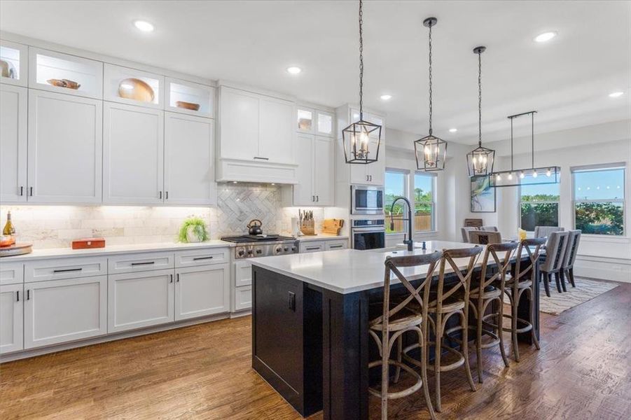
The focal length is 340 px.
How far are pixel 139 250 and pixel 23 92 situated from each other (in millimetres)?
1795

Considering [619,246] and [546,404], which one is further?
[619,246]

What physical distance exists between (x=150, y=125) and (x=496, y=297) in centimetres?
386

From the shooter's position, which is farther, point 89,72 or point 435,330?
point 89,72

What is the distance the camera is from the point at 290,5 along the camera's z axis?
8.78 ft

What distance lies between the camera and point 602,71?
3.91 meters

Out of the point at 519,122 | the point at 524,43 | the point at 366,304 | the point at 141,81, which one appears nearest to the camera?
the point at 366,304

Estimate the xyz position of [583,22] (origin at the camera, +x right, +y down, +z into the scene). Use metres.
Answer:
(2.28, -1.60, 2.87)

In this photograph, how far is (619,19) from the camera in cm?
282

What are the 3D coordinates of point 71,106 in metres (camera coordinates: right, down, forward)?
(-2.44, -1.03, 3.37)

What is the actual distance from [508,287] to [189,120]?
12.5ft

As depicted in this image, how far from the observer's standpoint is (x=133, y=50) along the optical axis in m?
3.41

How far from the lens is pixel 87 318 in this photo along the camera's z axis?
3.21 m

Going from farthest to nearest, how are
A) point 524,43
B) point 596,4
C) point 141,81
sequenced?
point 141,81 > point 524,43 > point 596,4

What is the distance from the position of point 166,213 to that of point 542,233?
663 cm

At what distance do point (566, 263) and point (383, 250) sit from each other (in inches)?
155

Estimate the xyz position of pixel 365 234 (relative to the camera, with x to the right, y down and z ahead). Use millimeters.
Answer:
(782, 391, 5301)

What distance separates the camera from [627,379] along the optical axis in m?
2.59

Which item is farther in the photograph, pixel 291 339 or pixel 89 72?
pixel 89 72

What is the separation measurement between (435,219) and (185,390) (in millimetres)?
6432

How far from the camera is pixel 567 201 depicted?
6781mm

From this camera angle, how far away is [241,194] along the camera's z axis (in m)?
4.73

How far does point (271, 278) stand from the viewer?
2.47 metres
